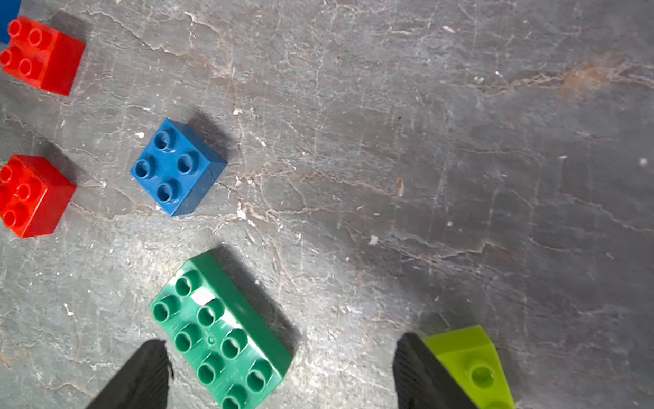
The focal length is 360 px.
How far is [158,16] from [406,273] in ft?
0.58

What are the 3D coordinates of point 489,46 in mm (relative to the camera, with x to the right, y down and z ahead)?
(68, -64, 157)

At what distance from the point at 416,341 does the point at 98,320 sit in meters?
0.18

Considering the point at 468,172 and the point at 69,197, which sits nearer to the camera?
the point at 468,172

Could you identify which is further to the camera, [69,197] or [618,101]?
[69,197]

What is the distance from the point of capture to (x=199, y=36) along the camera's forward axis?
0.571 ft

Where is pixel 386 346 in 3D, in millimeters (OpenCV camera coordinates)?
(24, 57, 169)

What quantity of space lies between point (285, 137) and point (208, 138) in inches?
1.64

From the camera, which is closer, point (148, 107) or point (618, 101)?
point (618, 101)

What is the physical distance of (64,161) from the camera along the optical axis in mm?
188

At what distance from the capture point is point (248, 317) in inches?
6.56

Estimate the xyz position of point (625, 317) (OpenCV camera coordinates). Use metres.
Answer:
(0.110, 0.038, 0.156)

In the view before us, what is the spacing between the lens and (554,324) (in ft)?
0.52

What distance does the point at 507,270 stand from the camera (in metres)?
0.16

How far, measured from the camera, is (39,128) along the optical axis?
19.0cm

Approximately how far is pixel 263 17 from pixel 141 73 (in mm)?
74

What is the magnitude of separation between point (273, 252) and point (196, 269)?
0.04 meters

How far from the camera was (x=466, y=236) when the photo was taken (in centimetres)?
16.2

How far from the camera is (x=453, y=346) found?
14.8 cm

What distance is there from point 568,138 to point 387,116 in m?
0.07

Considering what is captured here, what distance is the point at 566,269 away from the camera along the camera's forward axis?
158 mm
